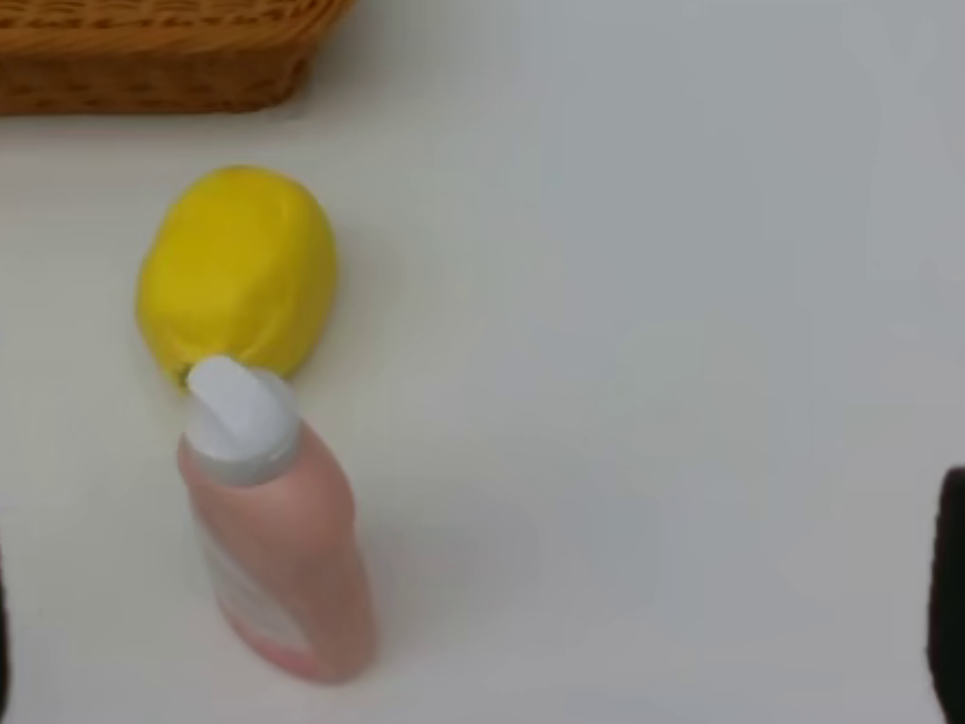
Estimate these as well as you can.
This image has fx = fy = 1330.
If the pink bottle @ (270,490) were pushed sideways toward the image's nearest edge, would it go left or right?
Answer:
left
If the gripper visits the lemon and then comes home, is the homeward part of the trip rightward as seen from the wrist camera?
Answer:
yes
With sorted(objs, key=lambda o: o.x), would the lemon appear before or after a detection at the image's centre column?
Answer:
before
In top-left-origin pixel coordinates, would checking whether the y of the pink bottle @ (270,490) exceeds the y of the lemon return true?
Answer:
yes
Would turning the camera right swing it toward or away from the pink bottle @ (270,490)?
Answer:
away from
